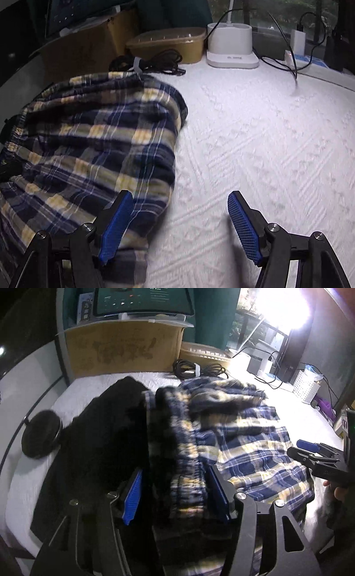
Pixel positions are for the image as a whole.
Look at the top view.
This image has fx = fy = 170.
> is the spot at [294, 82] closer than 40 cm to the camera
yes
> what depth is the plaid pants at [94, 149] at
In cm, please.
14 cm
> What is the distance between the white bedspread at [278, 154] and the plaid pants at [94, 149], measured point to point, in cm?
18 cm
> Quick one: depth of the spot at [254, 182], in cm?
14 cm
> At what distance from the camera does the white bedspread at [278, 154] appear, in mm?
148 mm
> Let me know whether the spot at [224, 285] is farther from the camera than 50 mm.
yes
